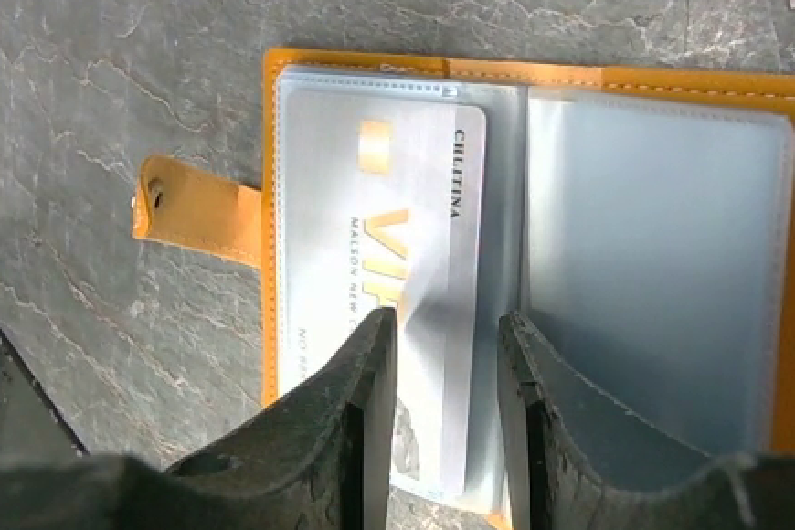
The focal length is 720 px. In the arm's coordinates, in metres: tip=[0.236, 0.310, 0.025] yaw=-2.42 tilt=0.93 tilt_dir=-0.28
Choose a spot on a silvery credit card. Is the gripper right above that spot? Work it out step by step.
Silvery credit card: pixel (379, 174)
Where the gripper would land: (451, 324)
Error right in the image ≈ -0.018 m
Error up in the image ≈ 0.031 m
Image right, in the arm's axes = (cos(yaw), sin(yaw)) = (cos(-2.42), sin(-2.42)) = (-0.751, -0.661)
Image up, in the arm's axes = (-sin(yaw), cos(yaw)) = (0.661, -0.751)
Move = error right · image right + error up · image up = -0.018 · (-0.751, -0.661) + 0.031 · (0.661, -0.751) = (0.034, -0.011) m
New position = tip + move = (0.236, 0.310) + (0.034, -0.011) = (0.270, 0.299) m
Length of the move = √(0.034² + (-0.011)²) = 0.036 m
Lined up (within 0.02 m)? 0.036 ≥ 0.02, so no
